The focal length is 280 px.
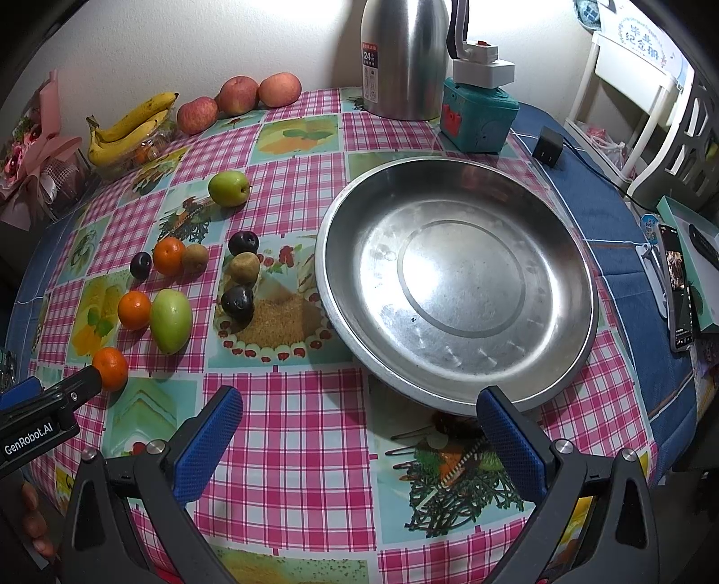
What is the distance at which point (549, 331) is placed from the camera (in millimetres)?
181

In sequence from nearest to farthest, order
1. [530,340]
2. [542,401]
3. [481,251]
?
[542,401]
[530,340]
[481,251]

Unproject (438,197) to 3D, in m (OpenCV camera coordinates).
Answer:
(0.078, -0.108, 0.244)

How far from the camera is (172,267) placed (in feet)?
0.679

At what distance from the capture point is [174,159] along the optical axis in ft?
1.032

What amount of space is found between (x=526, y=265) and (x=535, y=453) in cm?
19.8

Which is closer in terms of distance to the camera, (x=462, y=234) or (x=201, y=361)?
(x=201, y=361)

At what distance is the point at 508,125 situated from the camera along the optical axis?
24.1 cm

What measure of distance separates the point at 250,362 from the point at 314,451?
79 millimetres

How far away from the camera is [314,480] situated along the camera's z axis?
0.142m

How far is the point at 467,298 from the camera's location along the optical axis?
0.202m

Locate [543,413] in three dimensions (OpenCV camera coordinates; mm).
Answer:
(130, 74, 152)

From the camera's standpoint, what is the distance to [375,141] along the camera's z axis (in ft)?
0.959

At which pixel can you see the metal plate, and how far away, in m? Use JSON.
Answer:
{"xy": [454, 386], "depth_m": 0.164}

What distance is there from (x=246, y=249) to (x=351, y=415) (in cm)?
15.2

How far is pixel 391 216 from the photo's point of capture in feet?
0.775

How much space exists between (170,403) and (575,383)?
318mm
